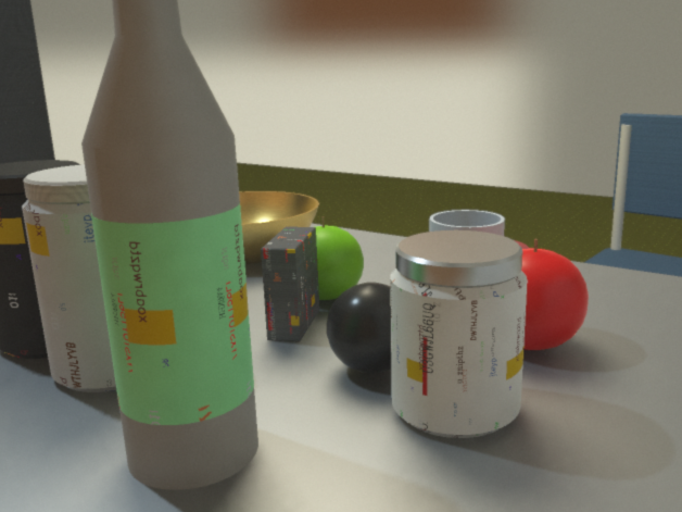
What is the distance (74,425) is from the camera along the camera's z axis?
0.440 m

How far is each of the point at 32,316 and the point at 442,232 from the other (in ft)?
1.059

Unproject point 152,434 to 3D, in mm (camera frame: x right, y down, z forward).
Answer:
(-100, 95, 361)

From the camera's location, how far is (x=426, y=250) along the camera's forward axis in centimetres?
39.8

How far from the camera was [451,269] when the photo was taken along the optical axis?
37.2 centimetres

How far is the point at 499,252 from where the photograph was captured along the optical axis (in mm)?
389

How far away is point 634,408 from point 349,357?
194 millimetres

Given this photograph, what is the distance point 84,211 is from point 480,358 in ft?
0.882

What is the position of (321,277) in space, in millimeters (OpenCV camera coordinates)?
(-17, 20, 609)

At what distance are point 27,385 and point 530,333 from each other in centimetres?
37.1

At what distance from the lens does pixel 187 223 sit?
330mm

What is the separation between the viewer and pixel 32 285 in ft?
1.700

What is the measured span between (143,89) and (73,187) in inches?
5.77

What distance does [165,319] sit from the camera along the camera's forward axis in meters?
0.340

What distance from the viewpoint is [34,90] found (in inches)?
48.37

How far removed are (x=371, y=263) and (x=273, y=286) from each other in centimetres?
22.9

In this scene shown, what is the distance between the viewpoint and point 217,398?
36.2 centimetres

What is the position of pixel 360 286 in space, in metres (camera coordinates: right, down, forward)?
(0.014, 0.022, 0.481)
